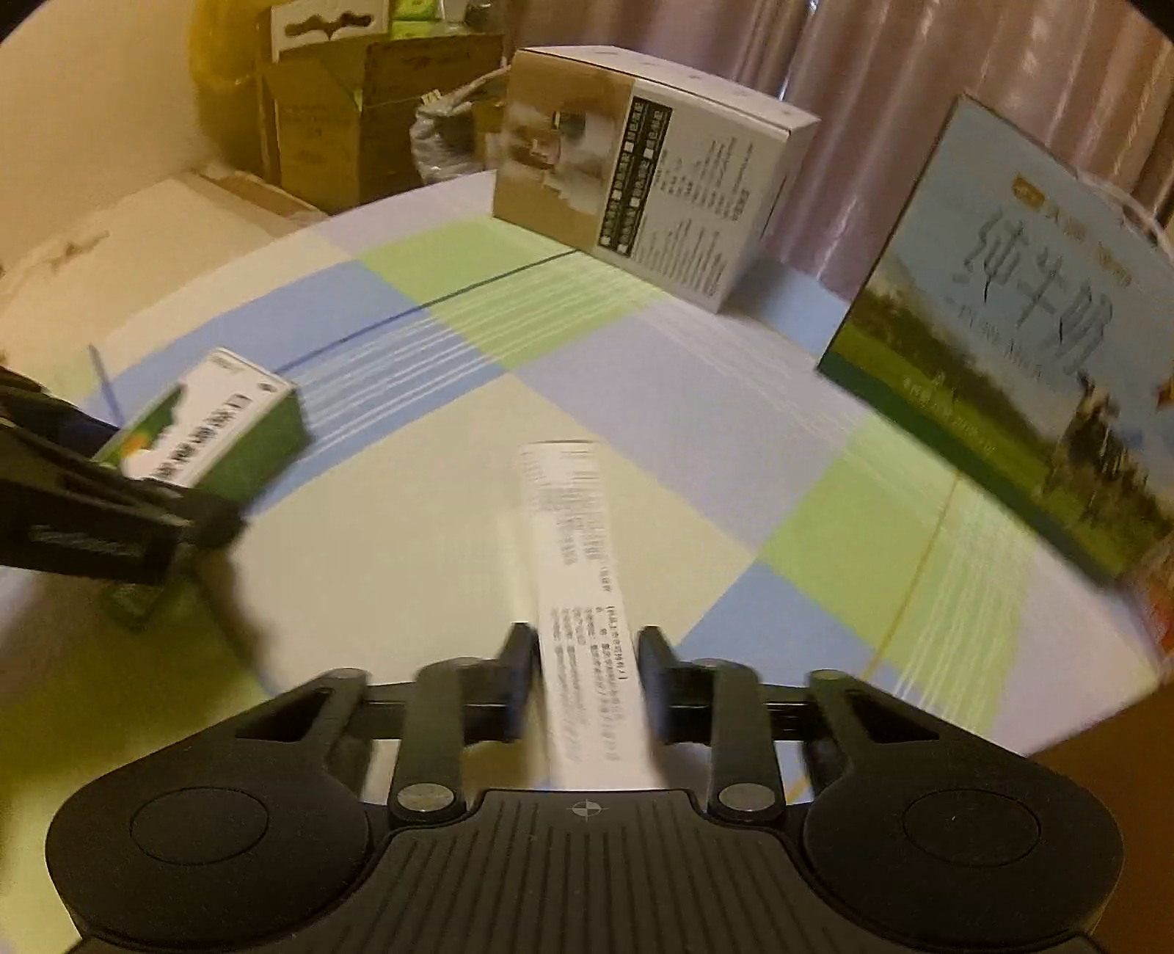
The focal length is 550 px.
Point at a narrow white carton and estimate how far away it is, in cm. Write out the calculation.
Location: (580, 558)
Edges: (537, 627), (624, 610)
Size in the image = sqrt((624 - 537)^2 + (627 - 610)^2) = 89 px
Real size: about 2.1 cm
Depth = focal length * real size / size in the image = 550 * 2.1 / 89 = 13.0 cm
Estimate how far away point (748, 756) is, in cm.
6.6
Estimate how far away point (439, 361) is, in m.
0.253
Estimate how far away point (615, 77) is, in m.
0.242
